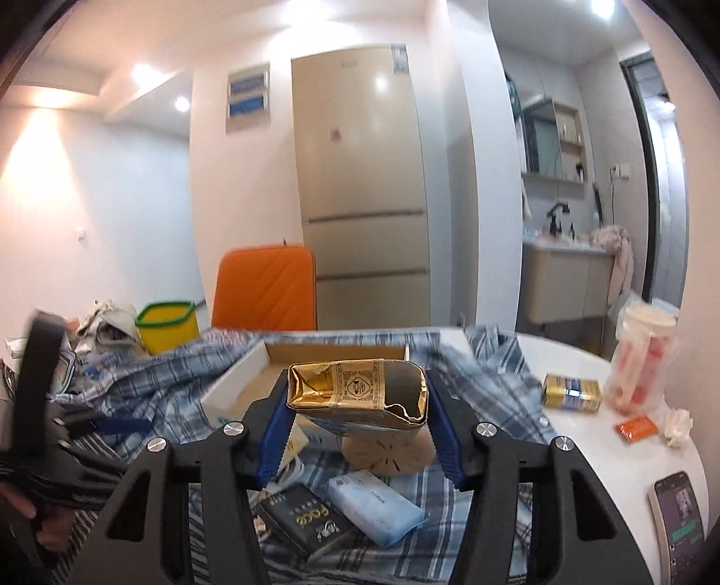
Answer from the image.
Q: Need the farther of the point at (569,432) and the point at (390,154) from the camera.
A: Farther: the point at (390,154)
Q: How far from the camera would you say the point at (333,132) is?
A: About 0.969 m.
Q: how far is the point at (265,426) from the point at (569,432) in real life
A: approx 0.336 m
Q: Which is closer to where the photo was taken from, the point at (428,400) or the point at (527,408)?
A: The point at (428,400) is in front.
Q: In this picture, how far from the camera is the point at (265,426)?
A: Depth: 0.081 m.
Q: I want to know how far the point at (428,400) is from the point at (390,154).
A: Approximately 1.102 m.
